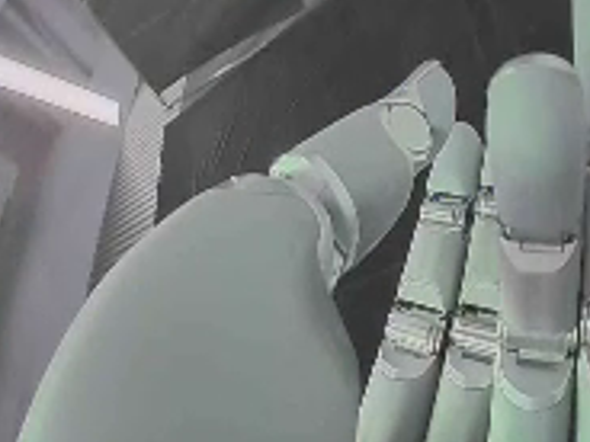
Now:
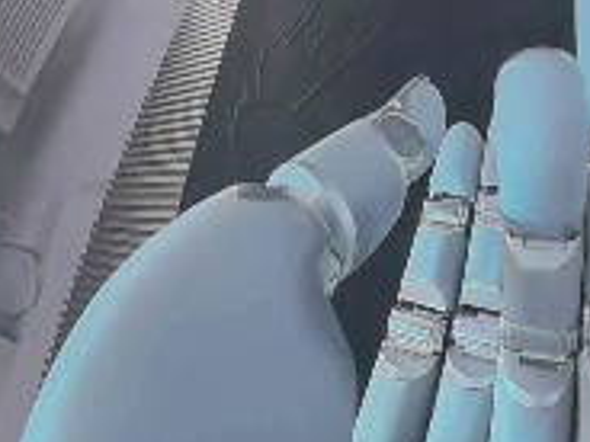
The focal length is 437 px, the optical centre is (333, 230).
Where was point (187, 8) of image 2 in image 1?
[115, 168]
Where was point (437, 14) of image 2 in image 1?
[343, 92]
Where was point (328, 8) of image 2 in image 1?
[243, 124]
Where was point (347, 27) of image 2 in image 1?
[265, 135]
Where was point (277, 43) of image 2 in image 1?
[204, 174]
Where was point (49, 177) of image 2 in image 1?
[14, 374]
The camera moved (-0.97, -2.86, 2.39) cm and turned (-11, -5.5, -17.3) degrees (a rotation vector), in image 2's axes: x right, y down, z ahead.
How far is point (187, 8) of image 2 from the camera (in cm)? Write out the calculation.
In image 1: (115, 168)
Lens distortion: too large to triangulate
Depth by eye ≈ 150.5 cm
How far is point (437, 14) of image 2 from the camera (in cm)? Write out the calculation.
In image 1: (343, 92)
Lens distortion: too large to triangulate
Depth by eye ≈ 91.9 cm
